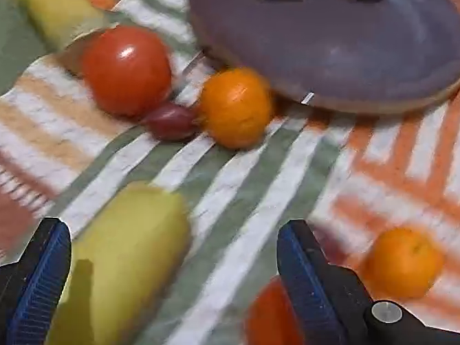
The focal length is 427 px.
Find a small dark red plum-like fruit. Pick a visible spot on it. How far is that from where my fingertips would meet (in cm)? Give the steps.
Where the fingertips would meet: at (173, 243), depth ≈ 12.9 cm
Small dark red plum-like fruit: at (172, 119), depth ≈ 20.8 cm
Forward = object depth − fingertip depth = 20.8 − 12.9 = 7.9 cm
Right of the fingertips ≈ 0.0 cm
Down from the fingertips ≈ -4.0 cm
Total distance = √(forward² + right² + down²) = √(7.9² + 0.0² + (-4.0)²) = 8.9 cm
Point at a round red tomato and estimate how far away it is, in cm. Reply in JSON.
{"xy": [127, 69], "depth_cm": 20.6}
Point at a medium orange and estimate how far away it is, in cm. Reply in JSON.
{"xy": [234, 107], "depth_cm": 19.4}
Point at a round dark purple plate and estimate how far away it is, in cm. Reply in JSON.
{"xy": [332, 54], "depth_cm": 24.0}
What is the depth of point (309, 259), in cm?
9.5
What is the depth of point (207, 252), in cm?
17.3
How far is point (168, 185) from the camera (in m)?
0.193
